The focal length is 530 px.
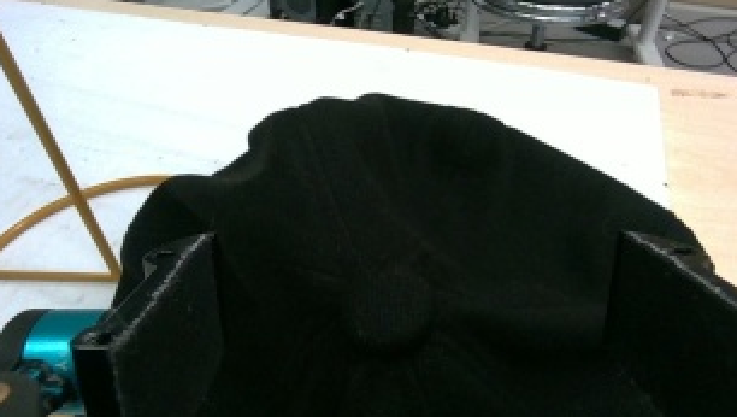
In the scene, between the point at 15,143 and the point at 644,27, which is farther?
the point at 644,27

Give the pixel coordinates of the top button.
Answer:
(393, 309)

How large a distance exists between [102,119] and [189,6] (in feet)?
7.107

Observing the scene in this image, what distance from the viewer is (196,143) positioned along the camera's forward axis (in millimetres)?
353

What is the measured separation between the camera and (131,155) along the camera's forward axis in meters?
0.344

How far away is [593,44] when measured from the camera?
6.451 ft

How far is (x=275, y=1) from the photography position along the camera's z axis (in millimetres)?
1635

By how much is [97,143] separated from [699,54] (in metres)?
2.104

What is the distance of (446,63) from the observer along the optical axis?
0.433 meters

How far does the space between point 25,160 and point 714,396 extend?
0.390m

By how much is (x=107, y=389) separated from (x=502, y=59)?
0.452 meters

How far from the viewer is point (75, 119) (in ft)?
1.246

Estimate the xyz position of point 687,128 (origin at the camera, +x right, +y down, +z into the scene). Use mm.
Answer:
(239, -59, 397)

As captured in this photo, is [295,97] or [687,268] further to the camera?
[295,97]

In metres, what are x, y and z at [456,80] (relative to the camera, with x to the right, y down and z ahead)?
(0.068, -0.098, 0.412)

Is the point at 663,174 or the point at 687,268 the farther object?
the point at 663,174

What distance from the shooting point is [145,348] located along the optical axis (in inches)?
2.70

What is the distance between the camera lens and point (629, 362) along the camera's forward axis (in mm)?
93
